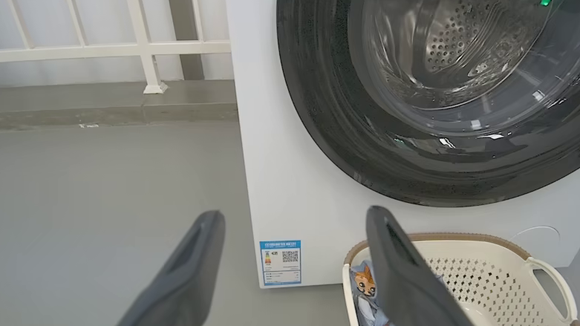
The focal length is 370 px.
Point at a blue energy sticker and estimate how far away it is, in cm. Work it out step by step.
Position in the image: (278, 251)
Opposite edges: (261, 263), (301, 263)
Apparent size = 301 - 261 = 40 px
Physical size ≈ 6.4 cm
Depth = focal length × physical size / apparent size = 370 × 6.4 / 40 = 59.2 cm
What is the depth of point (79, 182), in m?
0.934
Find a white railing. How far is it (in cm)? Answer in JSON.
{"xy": [146, 49], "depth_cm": 113.0}
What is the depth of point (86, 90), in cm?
124.9
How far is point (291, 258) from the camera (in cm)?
58.4
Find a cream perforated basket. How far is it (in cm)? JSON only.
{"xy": [486, 268], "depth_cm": 58.3}
